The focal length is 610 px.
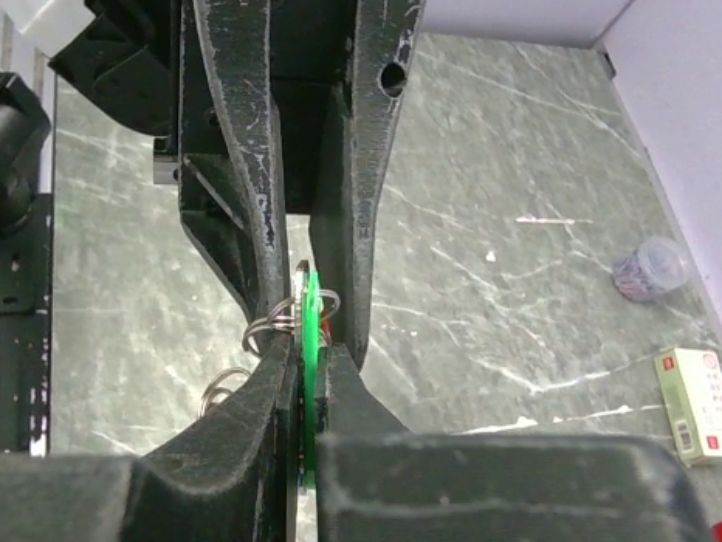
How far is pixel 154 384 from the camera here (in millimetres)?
498

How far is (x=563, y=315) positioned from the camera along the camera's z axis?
659mm

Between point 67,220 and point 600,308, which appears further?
point 600,308

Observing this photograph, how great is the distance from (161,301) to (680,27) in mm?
721

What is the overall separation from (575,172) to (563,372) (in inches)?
10.54

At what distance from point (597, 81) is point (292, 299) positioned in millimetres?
823

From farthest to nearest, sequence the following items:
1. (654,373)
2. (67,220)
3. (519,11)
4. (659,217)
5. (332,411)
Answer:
(519,11) → (659,217) → (654,373) → (67,220) → (332,411)

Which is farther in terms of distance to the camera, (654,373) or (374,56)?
(654,373)

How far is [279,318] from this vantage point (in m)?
0.155

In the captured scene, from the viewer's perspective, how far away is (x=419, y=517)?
32 millimetres

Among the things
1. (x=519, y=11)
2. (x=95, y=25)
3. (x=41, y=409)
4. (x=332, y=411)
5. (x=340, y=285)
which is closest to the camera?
(x=332, y=411)

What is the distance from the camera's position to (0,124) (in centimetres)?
40.2

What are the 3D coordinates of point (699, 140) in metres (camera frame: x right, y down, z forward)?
(0.421, -0.163, 0.769)

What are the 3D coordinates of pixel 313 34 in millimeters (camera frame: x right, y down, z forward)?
(-15, -73, 188)

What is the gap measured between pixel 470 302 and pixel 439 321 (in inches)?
1.72

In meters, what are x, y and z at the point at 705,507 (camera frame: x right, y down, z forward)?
(0.341, 0.234, 0.609)

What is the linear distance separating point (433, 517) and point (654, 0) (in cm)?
95.6

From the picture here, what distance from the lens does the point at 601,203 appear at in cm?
75.1

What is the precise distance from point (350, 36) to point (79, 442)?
411 mm

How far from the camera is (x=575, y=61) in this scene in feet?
2.829

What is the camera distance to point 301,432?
91 millimetres

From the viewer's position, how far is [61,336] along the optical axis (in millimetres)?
491
